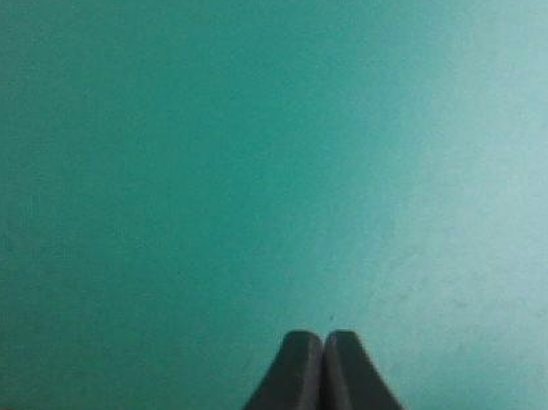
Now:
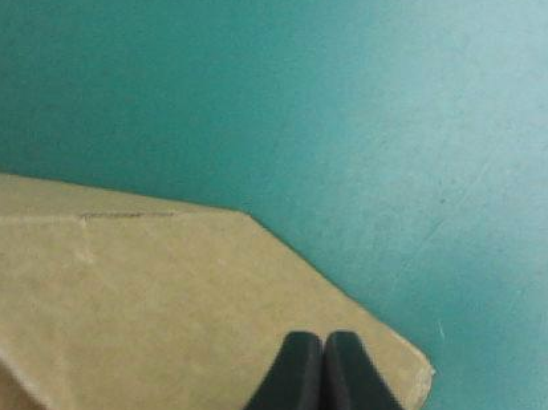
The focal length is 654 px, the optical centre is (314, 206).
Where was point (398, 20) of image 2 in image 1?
[453, 340]
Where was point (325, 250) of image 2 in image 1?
out of view
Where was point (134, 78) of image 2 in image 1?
[165, 360]
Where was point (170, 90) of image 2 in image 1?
[202, 379]
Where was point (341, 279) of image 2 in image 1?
out of view
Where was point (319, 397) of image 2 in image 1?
on the gripper
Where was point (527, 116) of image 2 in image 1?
out of view
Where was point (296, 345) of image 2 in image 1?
on the gripper
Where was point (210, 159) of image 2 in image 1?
out of view
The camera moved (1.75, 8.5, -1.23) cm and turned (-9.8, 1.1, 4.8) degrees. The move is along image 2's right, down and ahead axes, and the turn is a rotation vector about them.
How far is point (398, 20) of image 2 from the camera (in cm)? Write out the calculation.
Match in image 1: (453, 340)
Lens distortion: small
Corrected for the turn = (453, 340) rotated by (9.8, -1.1, -4.8) degrees = (443, 215)
Shift in y = 215 - 20 = 195 px
Pixels from centre = 215 - 206 = 9 px
Depth = (focal length · move down - pixels from centre · move ahead) / shift = (654 · 8.5 - 9 · (-1.23)) / 195 = (5559 - (-11.07)) / 195 = 5570.07 / 195 = 28.6 cm
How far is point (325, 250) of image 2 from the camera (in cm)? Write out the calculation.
Match in image 1: out of view, so can't triangulate
Depth ≈ 29.0 cm
